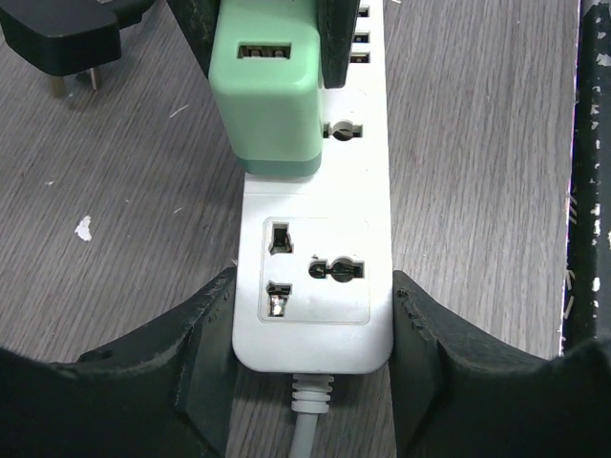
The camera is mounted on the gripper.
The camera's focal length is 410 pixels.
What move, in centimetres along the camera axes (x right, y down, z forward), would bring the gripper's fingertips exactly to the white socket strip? 0.0, 1.0, -2.7
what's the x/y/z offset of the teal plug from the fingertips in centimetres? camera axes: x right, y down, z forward -1.0, -6.1, -5.1
